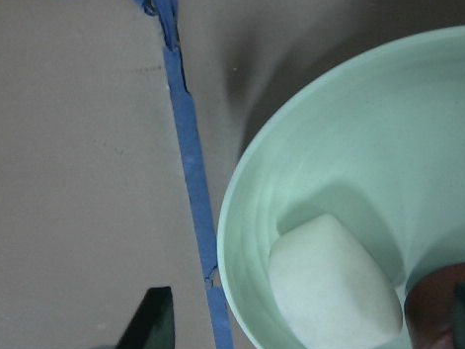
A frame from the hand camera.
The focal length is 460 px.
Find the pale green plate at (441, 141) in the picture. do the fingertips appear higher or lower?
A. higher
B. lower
B
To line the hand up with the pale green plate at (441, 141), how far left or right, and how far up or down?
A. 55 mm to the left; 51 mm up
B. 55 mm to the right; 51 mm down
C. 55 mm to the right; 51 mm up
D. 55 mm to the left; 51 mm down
C
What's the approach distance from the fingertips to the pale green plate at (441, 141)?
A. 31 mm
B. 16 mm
A
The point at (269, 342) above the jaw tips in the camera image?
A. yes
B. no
B
